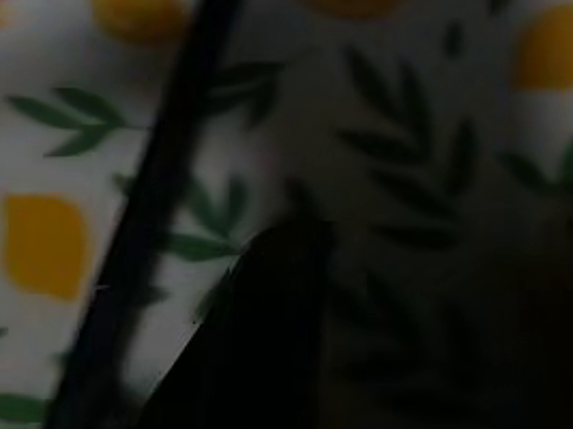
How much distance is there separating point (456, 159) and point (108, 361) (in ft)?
0.187

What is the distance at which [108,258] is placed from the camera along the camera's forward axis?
4.68 inches

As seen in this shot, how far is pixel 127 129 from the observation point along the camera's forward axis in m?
0.134

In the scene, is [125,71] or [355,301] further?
[125,71]

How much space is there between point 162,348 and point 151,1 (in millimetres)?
55

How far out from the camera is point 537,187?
126 mm

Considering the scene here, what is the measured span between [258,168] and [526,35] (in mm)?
47

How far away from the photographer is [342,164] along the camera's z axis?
0.131 metres

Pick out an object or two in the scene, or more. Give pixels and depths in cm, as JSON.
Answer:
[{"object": "chopsticks", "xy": [185, 97], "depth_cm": 12.8}]

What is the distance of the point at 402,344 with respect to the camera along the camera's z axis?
112 mm

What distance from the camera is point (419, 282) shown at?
11.4 cm

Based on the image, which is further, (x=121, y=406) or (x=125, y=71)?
(x=125, y=71)

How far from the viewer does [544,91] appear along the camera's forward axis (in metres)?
0.128

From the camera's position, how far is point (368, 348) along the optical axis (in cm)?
11.2

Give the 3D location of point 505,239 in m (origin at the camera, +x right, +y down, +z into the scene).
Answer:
(0.032, 0.004, 0.124)

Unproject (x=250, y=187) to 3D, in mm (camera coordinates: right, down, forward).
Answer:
(-5, -4, 127)
